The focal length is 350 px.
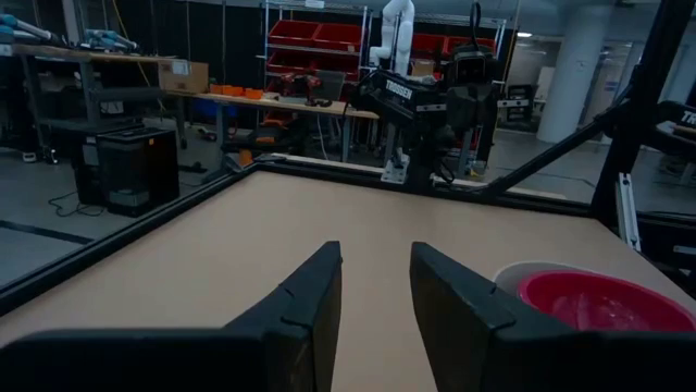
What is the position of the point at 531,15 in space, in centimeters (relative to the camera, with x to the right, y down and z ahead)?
(202.2, -205.6, 390.5)

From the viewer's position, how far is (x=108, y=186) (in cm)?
230.7

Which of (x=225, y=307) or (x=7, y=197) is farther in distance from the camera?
(x=7, y=197)

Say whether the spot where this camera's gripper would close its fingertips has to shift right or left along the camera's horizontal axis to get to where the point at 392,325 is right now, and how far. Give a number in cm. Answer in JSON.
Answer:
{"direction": "right", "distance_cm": 3.1}

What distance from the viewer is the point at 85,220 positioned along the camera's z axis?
2.226 m

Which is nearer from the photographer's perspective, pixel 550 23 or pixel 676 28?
pixel 676 28

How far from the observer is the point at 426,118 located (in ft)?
2.156

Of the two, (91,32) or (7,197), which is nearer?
(7,197)

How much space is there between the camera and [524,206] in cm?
70.8

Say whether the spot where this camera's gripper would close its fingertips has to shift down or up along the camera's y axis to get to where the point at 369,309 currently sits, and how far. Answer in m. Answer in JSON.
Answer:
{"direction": "down", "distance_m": 0.097}

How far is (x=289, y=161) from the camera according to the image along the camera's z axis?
2.759 ft

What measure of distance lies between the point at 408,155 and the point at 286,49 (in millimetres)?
3063

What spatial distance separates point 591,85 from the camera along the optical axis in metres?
3.990

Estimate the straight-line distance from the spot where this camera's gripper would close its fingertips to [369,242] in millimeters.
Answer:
414

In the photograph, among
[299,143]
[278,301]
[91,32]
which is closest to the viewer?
[278,301]

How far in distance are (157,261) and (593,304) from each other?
46.2 centimetres

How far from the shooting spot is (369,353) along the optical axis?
1.038 ft

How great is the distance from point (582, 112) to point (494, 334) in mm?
4991

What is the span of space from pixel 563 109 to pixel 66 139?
4.768m

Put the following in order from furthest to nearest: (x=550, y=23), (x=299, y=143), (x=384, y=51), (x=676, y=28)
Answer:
(x=550, y=23) → (x=299, y=143) → (x=384, y=51) → (x=676, y=28)

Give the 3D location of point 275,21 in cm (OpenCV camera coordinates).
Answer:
(-75.0, -177.9, 349.8)

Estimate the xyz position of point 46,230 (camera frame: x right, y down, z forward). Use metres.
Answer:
(-1.805, 0.182, 2.064)

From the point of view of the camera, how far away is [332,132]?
2.964 m

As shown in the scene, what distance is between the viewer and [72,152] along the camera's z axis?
2345 millimetres

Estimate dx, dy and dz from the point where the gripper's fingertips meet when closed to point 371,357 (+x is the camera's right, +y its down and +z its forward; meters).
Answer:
(0.008, 0.121, 0.201)

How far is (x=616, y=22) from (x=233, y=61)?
13.539ft

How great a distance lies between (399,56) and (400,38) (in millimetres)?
101
